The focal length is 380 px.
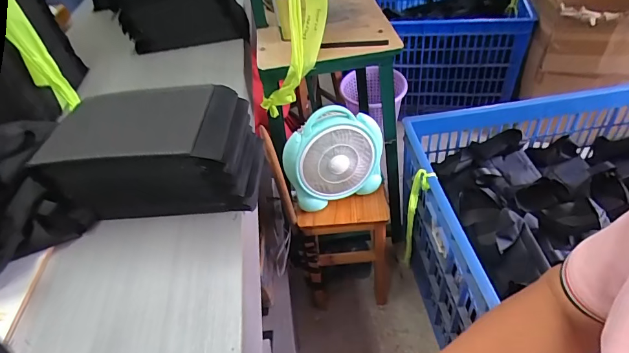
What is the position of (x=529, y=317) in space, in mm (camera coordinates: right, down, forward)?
(193, 126, 343)

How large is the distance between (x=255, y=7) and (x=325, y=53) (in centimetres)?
33.9

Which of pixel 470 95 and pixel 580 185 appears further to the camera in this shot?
pixel 470 95

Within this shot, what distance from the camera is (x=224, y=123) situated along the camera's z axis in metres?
0.53

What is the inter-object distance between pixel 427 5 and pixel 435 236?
1423 mm

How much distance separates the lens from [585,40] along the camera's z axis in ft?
4.22

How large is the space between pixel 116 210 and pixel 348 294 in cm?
84.2

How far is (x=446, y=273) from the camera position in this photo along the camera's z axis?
95.3 cm

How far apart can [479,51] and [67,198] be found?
1.53 meters

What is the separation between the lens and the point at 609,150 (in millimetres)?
1158

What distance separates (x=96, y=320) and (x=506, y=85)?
1678 millimetres

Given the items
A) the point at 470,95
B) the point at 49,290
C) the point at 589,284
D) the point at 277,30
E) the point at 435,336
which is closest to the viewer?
the point at 589,284

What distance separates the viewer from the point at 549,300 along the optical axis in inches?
13.59

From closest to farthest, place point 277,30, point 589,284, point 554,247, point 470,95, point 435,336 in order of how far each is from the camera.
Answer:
point 589,284 < point 554,247 < point 277,30 < point 435,336 < point 470,95

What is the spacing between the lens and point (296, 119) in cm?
162.7

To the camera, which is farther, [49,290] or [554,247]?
[554,247]

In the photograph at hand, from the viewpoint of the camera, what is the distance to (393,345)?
1.13 m

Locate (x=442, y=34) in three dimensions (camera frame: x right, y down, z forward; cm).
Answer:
(50.5, -55.9, 150.2)

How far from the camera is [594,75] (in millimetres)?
1341

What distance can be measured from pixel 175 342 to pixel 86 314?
0.428 ft

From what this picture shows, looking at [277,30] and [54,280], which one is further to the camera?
[277,30]

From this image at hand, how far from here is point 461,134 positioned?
112.0cm

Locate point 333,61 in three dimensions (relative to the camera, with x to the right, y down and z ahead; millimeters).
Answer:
(43, -262, 866)
